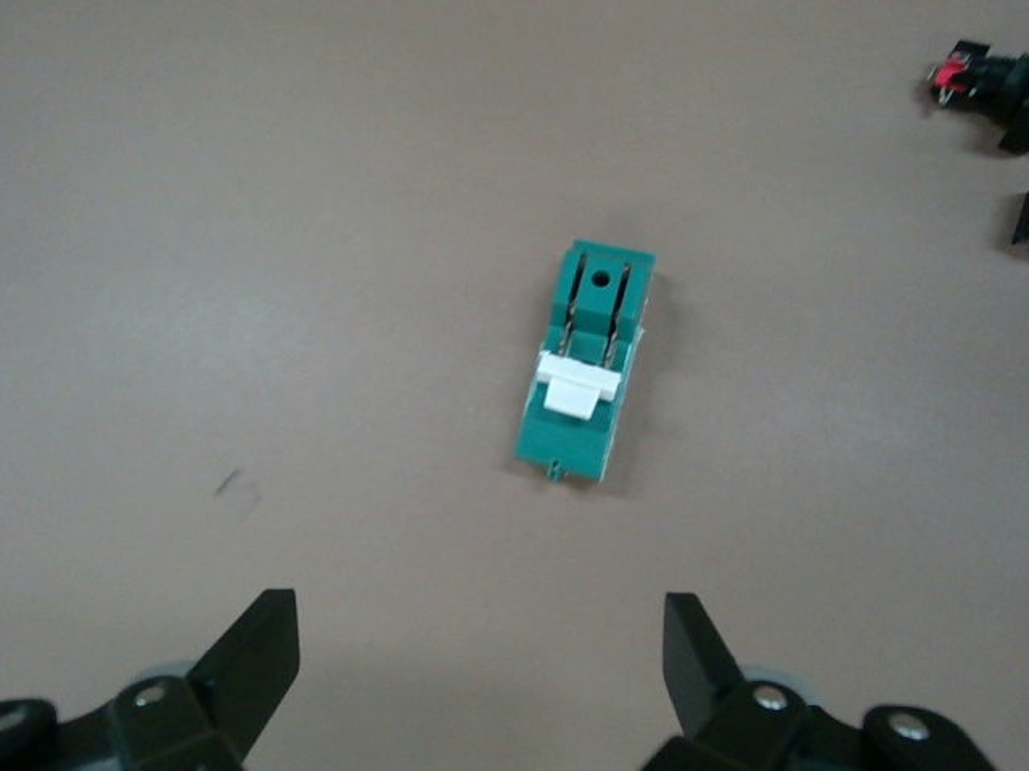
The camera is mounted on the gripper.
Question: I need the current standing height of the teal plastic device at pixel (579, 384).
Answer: 0.047 m.

